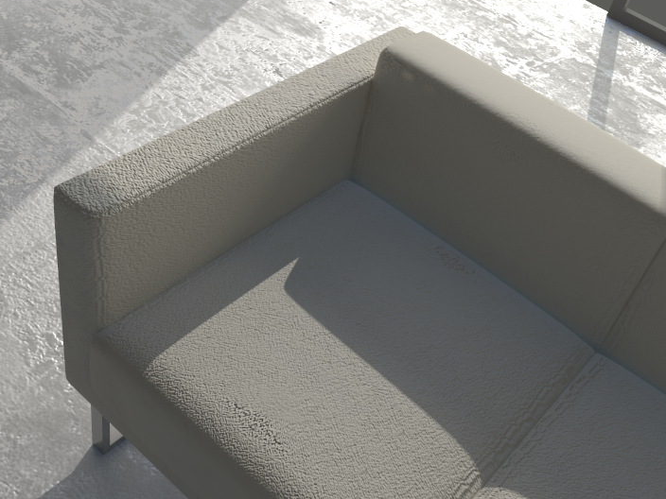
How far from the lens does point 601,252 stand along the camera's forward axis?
1.32 metres

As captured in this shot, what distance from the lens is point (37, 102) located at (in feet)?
7.24

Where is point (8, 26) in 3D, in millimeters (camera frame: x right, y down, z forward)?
(-933, -643, 2429)

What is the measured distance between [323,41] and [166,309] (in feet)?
5.20

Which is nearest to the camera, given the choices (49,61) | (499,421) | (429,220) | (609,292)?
(499,421)

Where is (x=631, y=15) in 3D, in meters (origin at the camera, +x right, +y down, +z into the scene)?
(1.12, -0.88, 3.10)

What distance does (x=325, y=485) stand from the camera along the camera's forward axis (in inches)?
44.6

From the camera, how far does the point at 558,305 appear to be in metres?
1.43

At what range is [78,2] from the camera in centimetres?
259

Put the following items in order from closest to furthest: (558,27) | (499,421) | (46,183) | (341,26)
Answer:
(499,421)
(46,183)
(341,26)
(558,27)

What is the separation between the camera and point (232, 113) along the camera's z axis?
1.33 meters

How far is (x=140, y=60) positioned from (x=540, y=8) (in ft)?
5.09

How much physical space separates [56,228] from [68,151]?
3.18 feet

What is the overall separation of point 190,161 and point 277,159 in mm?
194

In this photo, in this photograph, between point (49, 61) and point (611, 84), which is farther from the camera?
point (611, 84)

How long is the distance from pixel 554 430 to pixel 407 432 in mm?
237

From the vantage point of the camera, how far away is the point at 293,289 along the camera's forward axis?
1.37 m

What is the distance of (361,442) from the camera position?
119 centimetres

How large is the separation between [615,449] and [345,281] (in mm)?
494

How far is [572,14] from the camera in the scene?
10.3 feet

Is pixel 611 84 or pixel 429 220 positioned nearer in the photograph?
pixel 429 220

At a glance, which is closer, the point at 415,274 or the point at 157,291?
the point at 157,291

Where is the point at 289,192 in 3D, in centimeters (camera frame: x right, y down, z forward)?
(-8, -10, 148)
